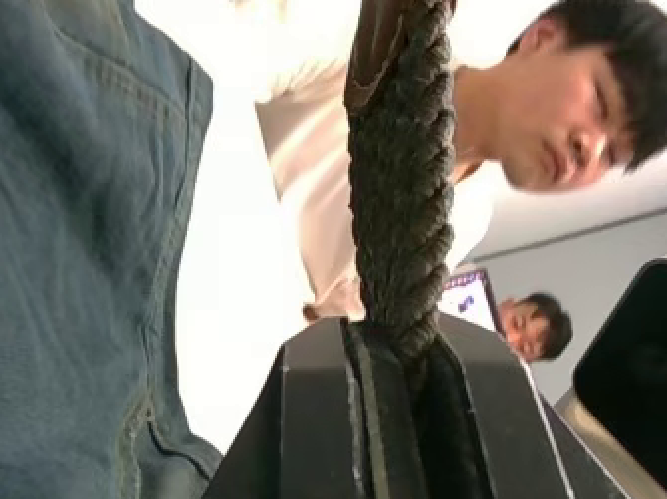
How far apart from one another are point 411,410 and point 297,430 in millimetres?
13

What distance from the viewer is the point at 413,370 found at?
7.9 centimetres

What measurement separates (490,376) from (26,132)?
19.5cm

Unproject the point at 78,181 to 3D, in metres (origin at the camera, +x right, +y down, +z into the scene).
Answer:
(-0.083, -0.022, 0.259)

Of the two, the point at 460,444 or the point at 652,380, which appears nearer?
the point at 460,444

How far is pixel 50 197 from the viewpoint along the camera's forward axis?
0.24 m

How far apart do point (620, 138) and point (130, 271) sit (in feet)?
2.40

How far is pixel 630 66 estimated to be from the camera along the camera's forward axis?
879mm

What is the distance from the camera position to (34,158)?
236 millimetres

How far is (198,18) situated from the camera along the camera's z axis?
70.5cm

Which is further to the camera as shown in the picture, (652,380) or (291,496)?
(652,380)

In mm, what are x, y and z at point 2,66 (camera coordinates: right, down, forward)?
(-89, -49, 217)

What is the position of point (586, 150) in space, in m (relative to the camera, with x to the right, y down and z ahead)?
(0.287, -0.112, 0.895)

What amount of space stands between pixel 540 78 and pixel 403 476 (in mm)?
889

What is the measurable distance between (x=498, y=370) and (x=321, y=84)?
34.47 inches

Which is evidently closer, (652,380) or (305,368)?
(305,368)

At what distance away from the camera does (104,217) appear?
0.906 ft

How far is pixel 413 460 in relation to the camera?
6.6 centimetres

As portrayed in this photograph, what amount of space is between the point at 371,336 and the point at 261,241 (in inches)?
27.18

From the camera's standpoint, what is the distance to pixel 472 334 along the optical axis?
8.0 cm

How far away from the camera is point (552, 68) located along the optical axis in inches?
35.27
